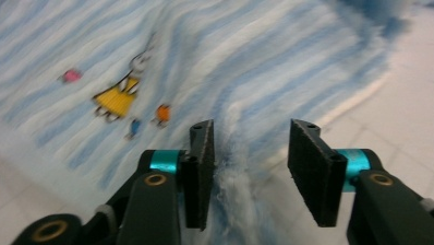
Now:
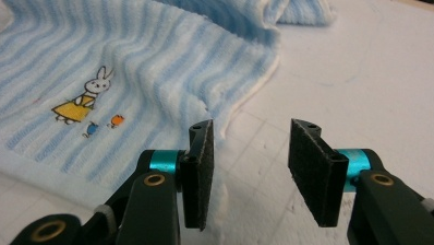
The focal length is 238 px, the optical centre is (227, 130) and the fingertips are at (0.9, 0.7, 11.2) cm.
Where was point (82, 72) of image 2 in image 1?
[131, 47]
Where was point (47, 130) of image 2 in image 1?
[85, 128]
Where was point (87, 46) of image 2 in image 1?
[143, 13]
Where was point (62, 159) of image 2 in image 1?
[100, 168]
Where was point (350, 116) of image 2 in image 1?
out of view
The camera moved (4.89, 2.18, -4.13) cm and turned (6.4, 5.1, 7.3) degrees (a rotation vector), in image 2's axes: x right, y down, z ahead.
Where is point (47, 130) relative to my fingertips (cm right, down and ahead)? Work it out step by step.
Match in image 1: (85, 128)
Lens distortion: small
Corrected for the turn = (85, 128) rotated by (-6.4, -5.1, -7.3) degrees = (56, 176)
Disparity in y = 176 − 130 = 46 px
Pixels from centre = 176 − 130 = 46 px
Depth = (focal length × move down − pixels from centre × move ahead) ÷ disparity = (238 × 2.18 − 46 × (-4.13)) ÷ 46 = (518.84 − (-189.98)) ÷ 46 = 708.82 ÷ 46 = 15.4 cm
Right of the camera ≈ -11.8 cm
Down from the camera ≈ 0.0 cm
Offset = (right, down, depth) − fingertips = (-11.8, 0.0, 15.4) − (0.9, 0.7, 11.2) = (-12.7, -0.7, 4.2) cm
Would closing now pinch that exact spot? no
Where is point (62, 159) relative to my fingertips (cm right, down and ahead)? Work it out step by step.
Match in image 1: (100, 168)
Lens distortion: small
Corrected for the turn = (100, 168) rotated by (-6.4, -5.1, -7.3) degrees = (75, 218)
Disparity in y = 218 − 159 = 59 px
Pixels from centre = 218 − 130 = 88 px
Depth = (focal length × move down − pixels from centre × move ahead) ÷ disparity = (238 × 2.18 − 88 × (-4.13)) ÷ 59 = (518.84 − (-363.44)) ÷ 59 = 882.28 ÷ 59 = 15.0 cm
Right of the camera = (x − centre x) × depth ÷ focal length = (62 − 227) × 15.0 ÷ 238 = -10.4 cm
Down from the camera = (y − centre y) × depth ÷ focal length = (159 − 130) × 15.0 ÷ 238 = 1.8 cm
Offset = (right, down, depth) − fingertips = (-10.4, 1.8, 15.0) − (0.9, 0.7, 11.2) = (-11.3, 1.1, 3.8) cm
Would closing now pinch that exact spot? no
